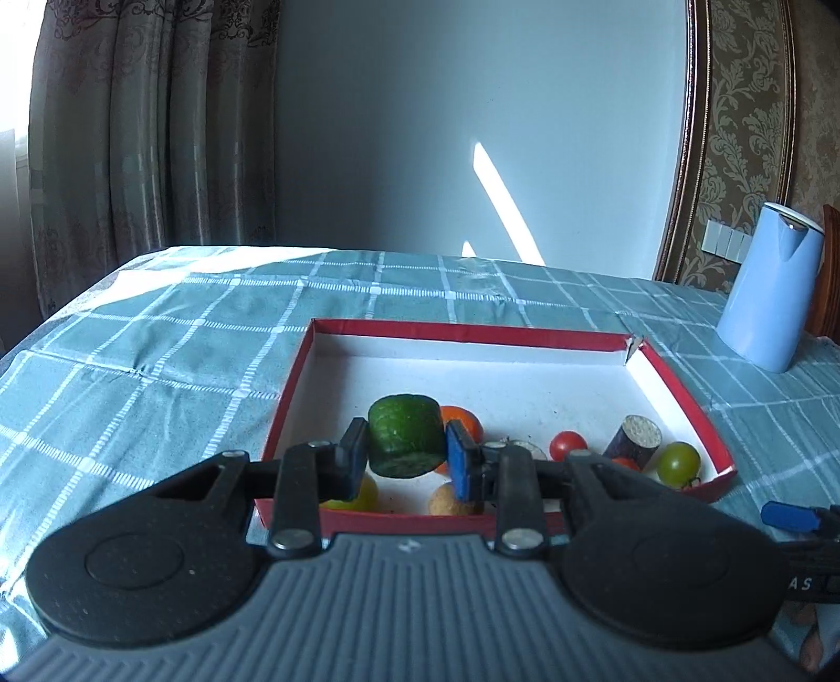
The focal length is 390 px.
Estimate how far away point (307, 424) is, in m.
0.264
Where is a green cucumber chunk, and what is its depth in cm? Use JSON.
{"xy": [406, 440], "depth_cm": 12.7}
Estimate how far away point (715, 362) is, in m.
0.395
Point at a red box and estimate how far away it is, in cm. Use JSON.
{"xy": [472, 333], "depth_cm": 34.6}
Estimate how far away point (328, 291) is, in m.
0.467
